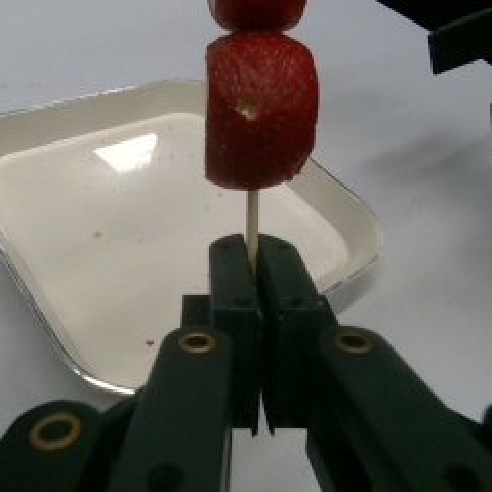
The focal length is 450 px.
Planning a pinch grasp: is the cored red fruit located at (x=261, y=105) narrower than the 0.01 m finger gap? Write 1 for yes and 0 for no.
0
How far is the white tray located at (x=105, y=214) from the cored red fruit located at (x=261, y=105), in meters? Digits only.
0.127
how long the cored red fruit located at (x=261, y=105) is, in meters? Digits only.
0.029
Estimate depth: the white tray located at (x=105, y=214). Answer in meters. Digits only.
0.195
